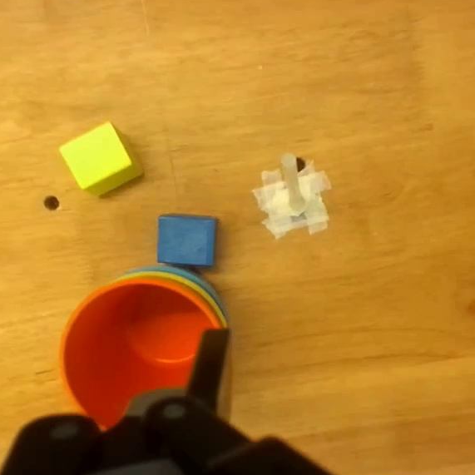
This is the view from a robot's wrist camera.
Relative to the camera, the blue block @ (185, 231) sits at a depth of 36.6 centimetres.
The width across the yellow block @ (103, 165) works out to 3.6 centimetres.
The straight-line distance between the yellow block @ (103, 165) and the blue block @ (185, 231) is 6.1 centimetres.
